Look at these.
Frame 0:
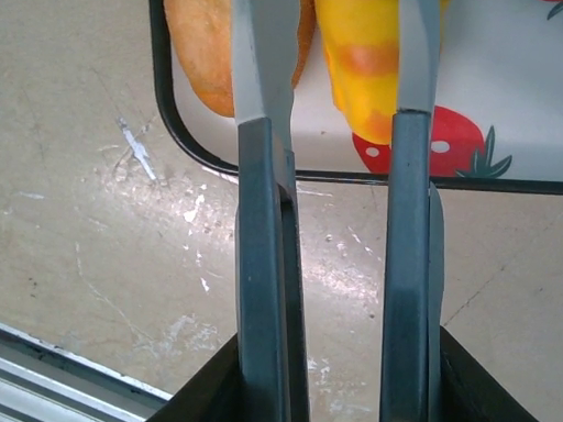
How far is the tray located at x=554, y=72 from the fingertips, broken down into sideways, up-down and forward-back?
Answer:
right 4.1 inches, up 1.2 inches, forward 5.8 inches
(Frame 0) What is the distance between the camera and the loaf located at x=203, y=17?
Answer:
6.9 inches
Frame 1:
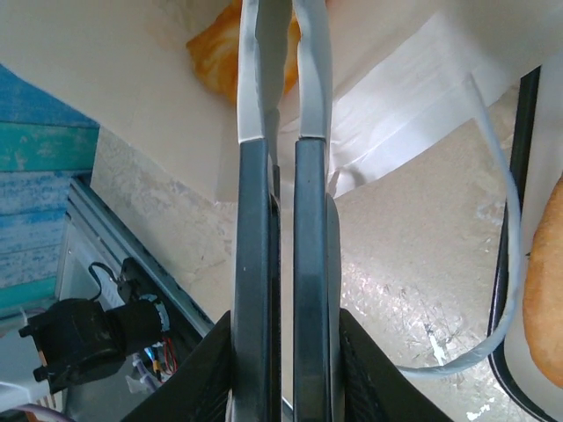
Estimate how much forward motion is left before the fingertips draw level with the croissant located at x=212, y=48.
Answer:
7.0 inches
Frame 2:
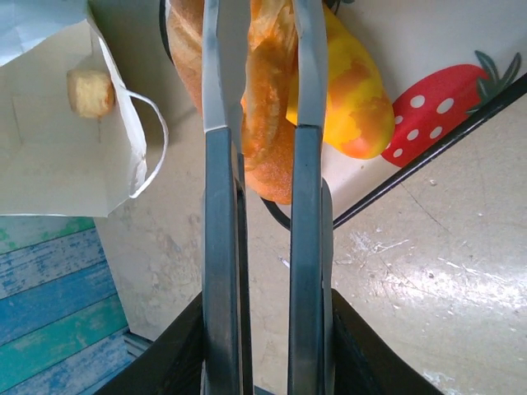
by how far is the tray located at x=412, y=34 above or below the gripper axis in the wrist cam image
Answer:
up 2.8 inches
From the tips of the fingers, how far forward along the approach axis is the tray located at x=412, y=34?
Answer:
5.1 inches
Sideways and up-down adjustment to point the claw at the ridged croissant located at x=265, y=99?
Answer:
left 0.1 inches, up 1.7 inches
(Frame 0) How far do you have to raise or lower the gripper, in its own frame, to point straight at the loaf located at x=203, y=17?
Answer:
up 2.3 inches
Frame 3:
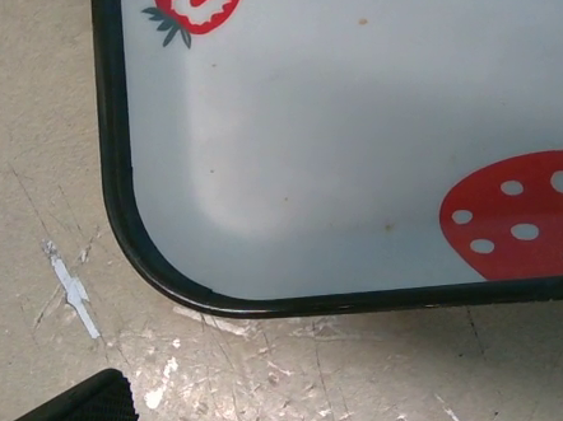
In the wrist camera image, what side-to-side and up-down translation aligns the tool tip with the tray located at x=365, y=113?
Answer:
right 0.1 inches, up 1.3 inches
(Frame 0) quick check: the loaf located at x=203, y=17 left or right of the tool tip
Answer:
left
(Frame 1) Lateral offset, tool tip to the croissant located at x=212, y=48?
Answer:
left 1.9 inches
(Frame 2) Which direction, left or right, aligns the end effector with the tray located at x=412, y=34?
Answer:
right
